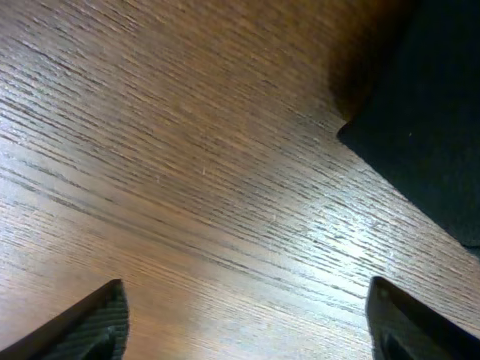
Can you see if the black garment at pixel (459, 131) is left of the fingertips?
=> No
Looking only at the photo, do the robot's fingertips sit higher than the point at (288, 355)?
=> Yes
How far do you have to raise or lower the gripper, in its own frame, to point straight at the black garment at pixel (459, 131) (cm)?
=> 4.8 up
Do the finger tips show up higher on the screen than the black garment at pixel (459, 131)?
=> No
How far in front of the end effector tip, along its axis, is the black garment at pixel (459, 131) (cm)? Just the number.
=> 0.8
